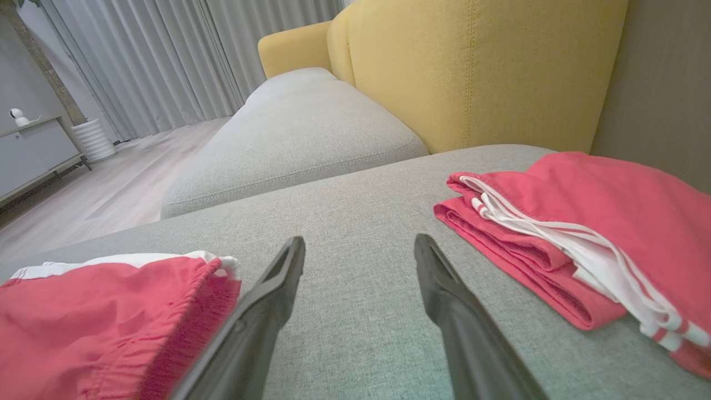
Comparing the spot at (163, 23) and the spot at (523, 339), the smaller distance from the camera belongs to the spot at (523, 339).
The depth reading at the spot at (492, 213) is 0.201 metres.
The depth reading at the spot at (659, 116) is 0.419 metres.
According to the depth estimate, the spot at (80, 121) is 2.494 metres from the camera.
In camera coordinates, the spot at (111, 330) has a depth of 0.145 metres.
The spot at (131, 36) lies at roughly 2.735 metres from the camera.
